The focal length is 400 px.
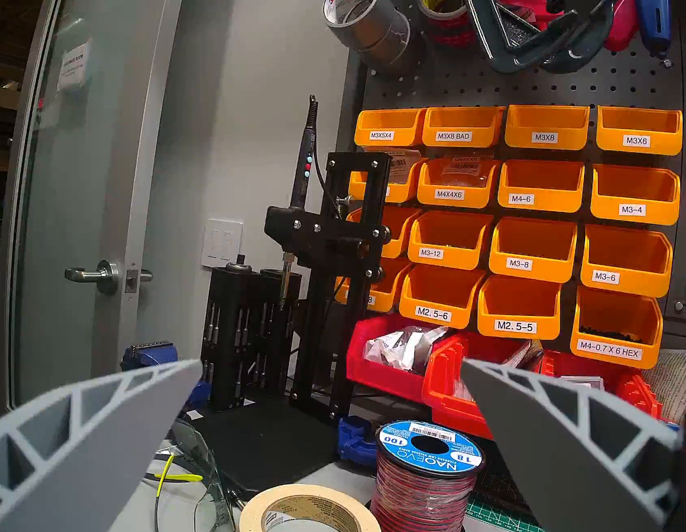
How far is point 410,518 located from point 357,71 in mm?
609

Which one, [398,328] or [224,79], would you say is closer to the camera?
[398,328]

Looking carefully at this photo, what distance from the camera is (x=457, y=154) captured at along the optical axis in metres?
0.507

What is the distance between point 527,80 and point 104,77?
115.9 cm

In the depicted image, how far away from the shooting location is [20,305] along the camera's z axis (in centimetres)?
138.4

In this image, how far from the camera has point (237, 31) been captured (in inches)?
36.45

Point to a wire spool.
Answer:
[426,486]

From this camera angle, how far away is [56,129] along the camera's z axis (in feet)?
4.050

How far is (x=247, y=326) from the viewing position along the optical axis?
515 mm

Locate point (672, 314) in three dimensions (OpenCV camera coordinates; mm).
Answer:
(398, 59, 431)

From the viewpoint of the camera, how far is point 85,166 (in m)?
1.100

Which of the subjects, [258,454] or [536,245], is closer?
[258,454]

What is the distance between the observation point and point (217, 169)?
94.4cm

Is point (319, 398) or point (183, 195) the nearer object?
point (319, 398)

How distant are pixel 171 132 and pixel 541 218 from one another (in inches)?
37.91

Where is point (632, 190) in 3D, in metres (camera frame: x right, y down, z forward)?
(0.340, -0.087, 0.428)

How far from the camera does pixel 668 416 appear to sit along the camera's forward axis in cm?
35.0

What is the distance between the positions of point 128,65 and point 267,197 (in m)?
0.517
